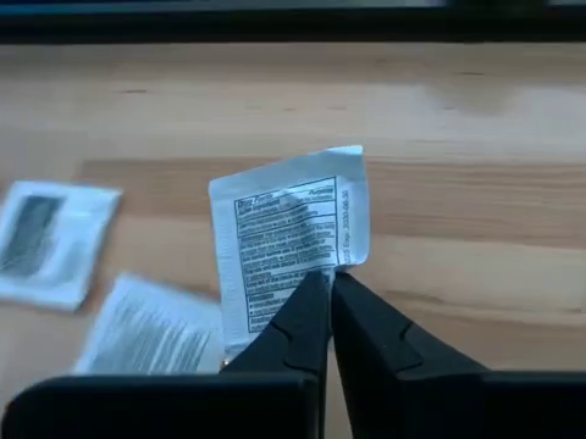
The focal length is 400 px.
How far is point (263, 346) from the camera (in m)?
0.066
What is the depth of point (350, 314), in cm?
7.9
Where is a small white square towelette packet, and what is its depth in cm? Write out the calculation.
Pixel: (39, 256)
Endpoints: (22, 302), (63, 184)
Span in pixels = sqrt((63 - 22)^2 + (302 - 184)^2) = 125 px
True span ≈ 5.4 cm
Depth = focal length * true span / span in pixels = 400 * 5.4 / 125 = 17.3 cm
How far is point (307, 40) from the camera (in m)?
0.189
